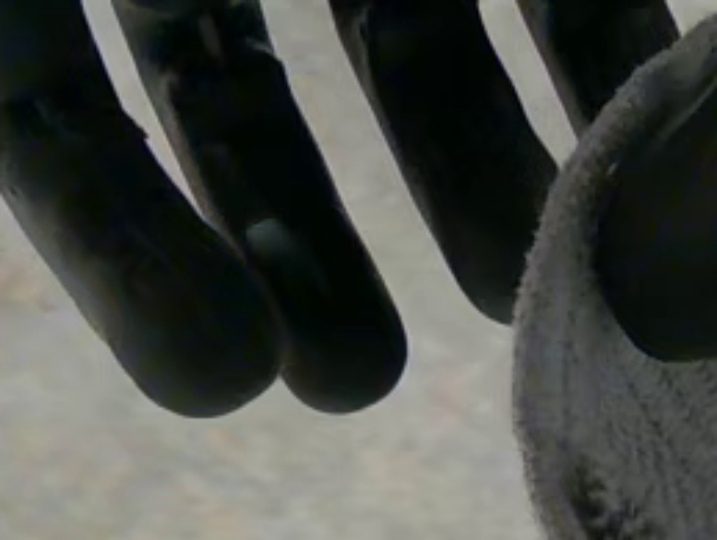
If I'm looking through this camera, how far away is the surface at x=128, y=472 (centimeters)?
around 72 centimeters

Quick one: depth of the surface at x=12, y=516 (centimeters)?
around 71 centimeters

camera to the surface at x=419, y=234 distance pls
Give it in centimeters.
around 77 centimeters

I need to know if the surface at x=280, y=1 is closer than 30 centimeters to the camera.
no

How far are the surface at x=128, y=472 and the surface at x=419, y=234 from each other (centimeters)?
around 25 centimeters

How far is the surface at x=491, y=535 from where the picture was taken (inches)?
around 29 inches

